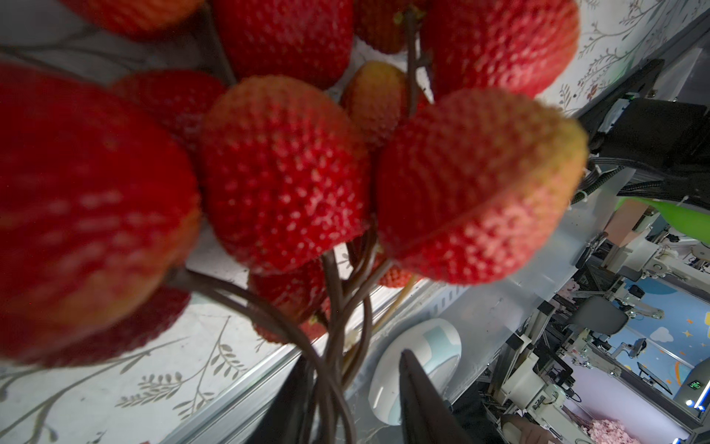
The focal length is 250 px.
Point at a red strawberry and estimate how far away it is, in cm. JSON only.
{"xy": [501, 43], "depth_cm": 5.6}
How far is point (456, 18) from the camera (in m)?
0.059
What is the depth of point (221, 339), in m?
0.130
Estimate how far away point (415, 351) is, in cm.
21.6
